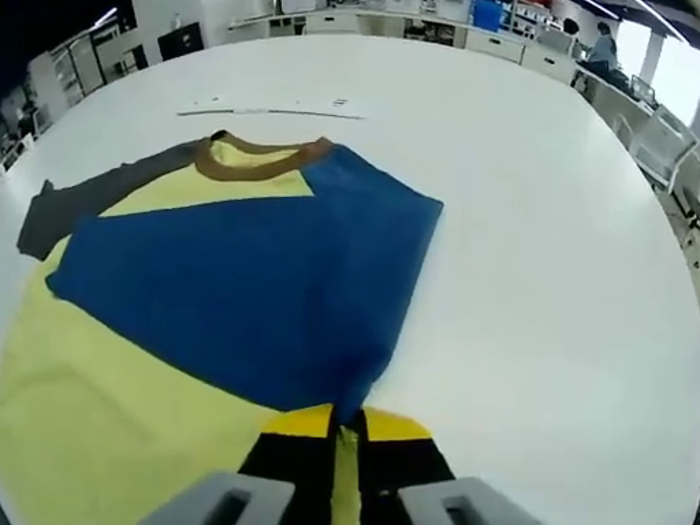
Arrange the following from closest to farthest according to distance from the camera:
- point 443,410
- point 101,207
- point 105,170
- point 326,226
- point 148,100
point 443,410 < point 326,226 < point 101,207 < point 105,170 < point 148,100

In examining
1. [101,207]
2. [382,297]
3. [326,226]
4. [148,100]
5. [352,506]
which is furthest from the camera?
[148,100]

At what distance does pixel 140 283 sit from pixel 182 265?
0.116 ft

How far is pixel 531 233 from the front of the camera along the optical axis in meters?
0.18

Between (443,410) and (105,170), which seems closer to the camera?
(443,410)

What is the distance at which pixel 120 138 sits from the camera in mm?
324

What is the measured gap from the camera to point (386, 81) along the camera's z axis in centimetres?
36.3

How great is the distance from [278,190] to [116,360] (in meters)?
0.16

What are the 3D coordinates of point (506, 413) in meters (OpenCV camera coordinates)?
(0.078, 0.073, 0.112)

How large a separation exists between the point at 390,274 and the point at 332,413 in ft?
0.27

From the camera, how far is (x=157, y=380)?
0.397ft

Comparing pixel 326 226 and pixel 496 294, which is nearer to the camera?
pixel 496 294

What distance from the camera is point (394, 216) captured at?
0.18m

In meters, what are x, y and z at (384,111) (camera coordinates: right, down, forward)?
(0.040, -0.171, 0.293)

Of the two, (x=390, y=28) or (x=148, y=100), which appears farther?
(x=390, y=28)

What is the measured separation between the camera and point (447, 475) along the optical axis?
0.06m

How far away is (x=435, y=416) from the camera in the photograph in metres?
0.12

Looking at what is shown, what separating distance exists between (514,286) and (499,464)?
0.10 metres

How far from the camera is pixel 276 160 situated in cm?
22.7

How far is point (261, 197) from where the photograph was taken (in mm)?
199

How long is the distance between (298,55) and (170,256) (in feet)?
1.80

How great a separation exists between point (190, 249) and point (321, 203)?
9.5 cm

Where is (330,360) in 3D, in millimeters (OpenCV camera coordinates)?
(-9, 44, 124)
